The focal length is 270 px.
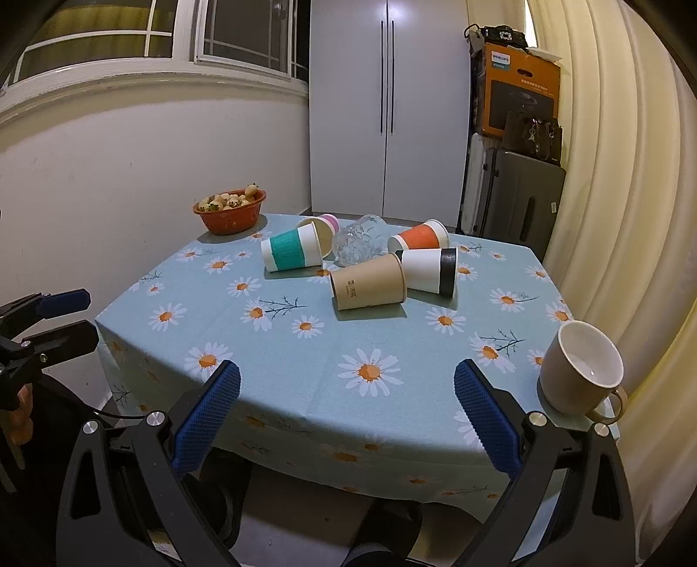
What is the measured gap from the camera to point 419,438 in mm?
205

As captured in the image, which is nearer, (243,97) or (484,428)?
(484,428)

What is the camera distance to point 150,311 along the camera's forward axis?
1.127ft

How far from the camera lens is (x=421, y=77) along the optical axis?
115.7 cm

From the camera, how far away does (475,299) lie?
37.3cm

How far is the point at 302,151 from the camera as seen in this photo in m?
1.583

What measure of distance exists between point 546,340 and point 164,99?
1.115m

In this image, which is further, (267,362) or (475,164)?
(475,164)

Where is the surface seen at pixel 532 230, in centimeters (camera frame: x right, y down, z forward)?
(88.6, -27.8, 101.3)

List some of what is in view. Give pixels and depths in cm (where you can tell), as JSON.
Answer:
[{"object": "mug", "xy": [579, 371]}, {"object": "red bowl", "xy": [229, 214], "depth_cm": 52.4}, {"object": "glass", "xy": [357, 242]}]

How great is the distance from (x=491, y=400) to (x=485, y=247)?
1.765 ft

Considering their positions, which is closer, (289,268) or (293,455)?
(293,455)

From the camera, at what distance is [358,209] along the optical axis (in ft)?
5.748

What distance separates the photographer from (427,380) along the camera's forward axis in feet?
0.845

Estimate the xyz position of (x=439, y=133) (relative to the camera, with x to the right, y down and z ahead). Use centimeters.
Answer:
(56.5, -93.2, 133.0)

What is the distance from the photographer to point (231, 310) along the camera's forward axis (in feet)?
1.158

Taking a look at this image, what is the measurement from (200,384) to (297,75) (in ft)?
5.785

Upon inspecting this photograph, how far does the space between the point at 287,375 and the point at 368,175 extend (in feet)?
5.193
